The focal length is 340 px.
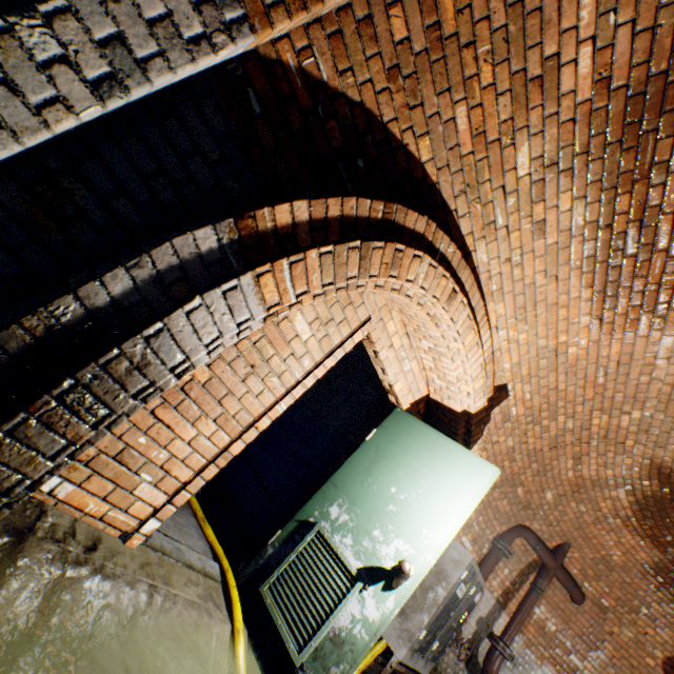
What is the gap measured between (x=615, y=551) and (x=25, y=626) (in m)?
7.51

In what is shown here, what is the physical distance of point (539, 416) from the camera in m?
4.10

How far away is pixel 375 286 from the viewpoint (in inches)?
81.8

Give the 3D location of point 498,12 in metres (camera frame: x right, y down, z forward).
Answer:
(0.88, -1.77, 1.83)

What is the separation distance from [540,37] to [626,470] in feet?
17.1

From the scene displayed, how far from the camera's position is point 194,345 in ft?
4.67

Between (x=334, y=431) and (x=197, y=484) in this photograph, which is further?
(x=334, y=431)

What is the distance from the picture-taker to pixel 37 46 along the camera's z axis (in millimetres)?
1008

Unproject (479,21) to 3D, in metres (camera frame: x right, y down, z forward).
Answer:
(0.78, -1.73, 1.85)

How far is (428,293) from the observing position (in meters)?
2.26

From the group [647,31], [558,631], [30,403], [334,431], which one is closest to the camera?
[30,403]

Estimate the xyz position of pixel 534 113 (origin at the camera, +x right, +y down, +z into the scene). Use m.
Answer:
(1.26, -1.42, 2.14)

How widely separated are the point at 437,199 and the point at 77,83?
1.97 metres

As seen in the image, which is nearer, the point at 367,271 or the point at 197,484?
the point at 367,271

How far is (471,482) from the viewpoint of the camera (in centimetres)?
258

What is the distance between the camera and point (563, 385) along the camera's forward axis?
376 centimetres

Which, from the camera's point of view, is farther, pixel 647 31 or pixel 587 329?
pixel 587 329

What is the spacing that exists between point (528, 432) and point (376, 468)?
2446mm

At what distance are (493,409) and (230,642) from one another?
320cm

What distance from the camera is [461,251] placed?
8.55ft

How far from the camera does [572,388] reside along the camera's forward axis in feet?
12.4

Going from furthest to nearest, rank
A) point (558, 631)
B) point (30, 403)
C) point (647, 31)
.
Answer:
point (558, 631) → point (647, 31) → point (30, 403)

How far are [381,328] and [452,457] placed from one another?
3.99 feet
